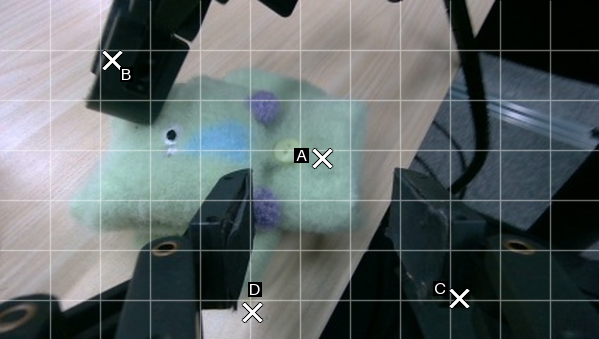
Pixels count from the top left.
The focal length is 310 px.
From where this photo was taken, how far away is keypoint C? Estimated at 7.2 centimeters.
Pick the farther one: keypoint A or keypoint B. That's keypoint A.
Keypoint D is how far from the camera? 12.4 centimeters.
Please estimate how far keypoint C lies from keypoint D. About 8.2 centimeters apart.
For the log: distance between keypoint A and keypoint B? It's about 8.5 centimeters.
